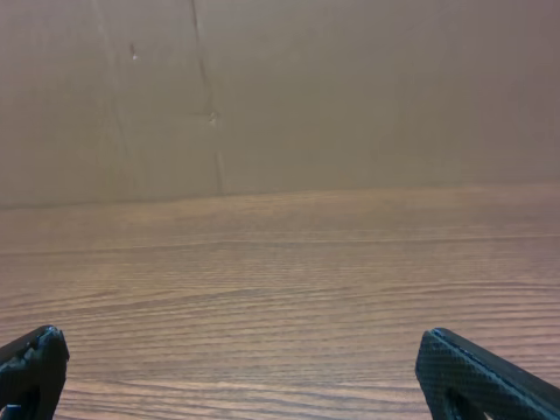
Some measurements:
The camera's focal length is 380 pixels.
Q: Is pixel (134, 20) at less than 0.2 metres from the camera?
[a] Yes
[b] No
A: [b] No
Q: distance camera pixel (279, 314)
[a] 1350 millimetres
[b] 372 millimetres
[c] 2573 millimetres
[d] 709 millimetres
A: [b] 372 millimetres
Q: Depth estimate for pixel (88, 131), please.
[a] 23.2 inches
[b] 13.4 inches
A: [a] 23.2 inches
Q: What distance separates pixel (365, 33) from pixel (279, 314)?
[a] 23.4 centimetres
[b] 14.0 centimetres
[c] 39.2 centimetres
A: [c] 39.2 centimetres
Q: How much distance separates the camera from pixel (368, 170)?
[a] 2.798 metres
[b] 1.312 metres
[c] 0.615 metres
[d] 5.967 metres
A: [c] 0.615 metres
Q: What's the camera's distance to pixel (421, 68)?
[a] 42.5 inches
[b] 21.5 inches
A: [b] 21.5 inches
